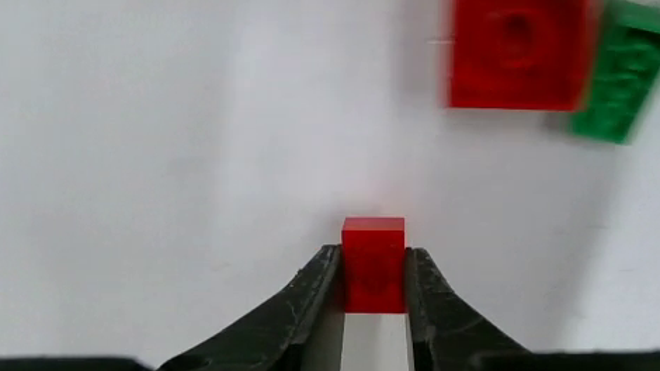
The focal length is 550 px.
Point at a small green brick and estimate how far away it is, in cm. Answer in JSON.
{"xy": [641, 35], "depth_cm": 12.7}
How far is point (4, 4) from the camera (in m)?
0.146
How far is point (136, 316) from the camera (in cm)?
17.7
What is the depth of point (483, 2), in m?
0.120
